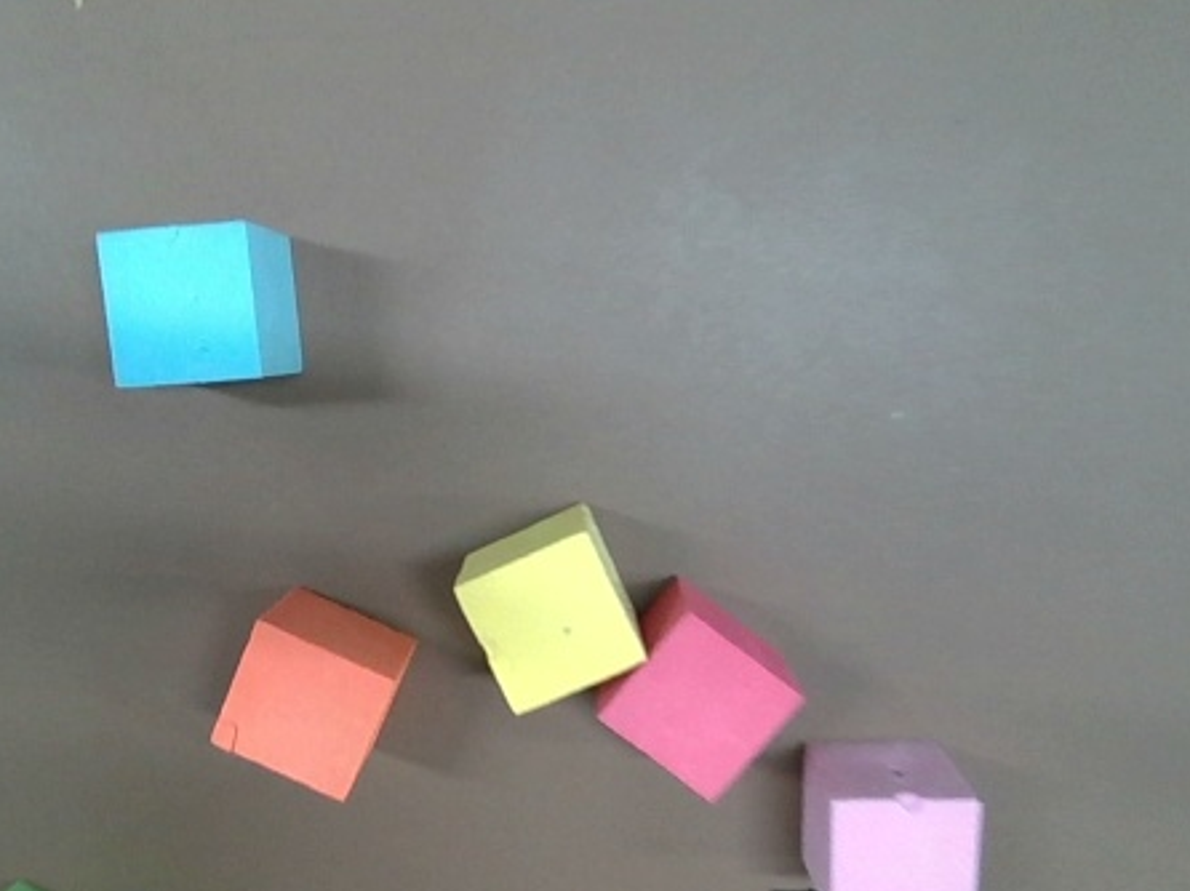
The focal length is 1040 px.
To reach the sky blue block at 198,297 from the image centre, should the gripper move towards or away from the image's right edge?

away from

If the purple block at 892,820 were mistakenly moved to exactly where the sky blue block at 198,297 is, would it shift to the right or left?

left

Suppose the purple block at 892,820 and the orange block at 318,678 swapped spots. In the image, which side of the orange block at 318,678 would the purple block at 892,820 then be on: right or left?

left

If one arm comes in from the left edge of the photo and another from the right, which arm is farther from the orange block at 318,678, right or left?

right

